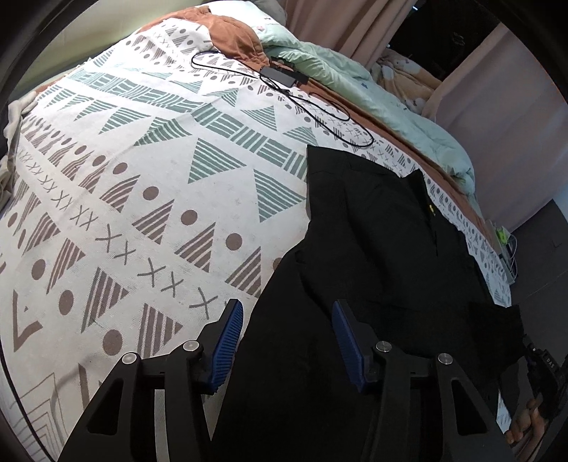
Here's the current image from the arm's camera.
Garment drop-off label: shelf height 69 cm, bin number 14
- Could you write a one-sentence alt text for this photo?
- A robotic gripper reaches over clothing spread on a bed with a geometric-patterned sheet.
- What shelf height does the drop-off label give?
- The label gives a shelf height of 69 cm.
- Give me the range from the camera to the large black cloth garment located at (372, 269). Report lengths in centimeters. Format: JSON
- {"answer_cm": 20}
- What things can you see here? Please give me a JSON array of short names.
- ["black garment", "patterned bed sheet", "pale green cloth", "brown cloth", "black cable", "small black box", "gripper fingers", "hand"]
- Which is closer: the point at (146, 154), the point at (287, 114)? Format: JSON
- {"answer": "point at (146, 154)"}
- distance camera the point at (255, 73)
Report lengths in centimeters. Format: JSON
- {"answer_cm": 41}
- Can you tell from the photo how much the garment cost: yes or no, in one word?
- No
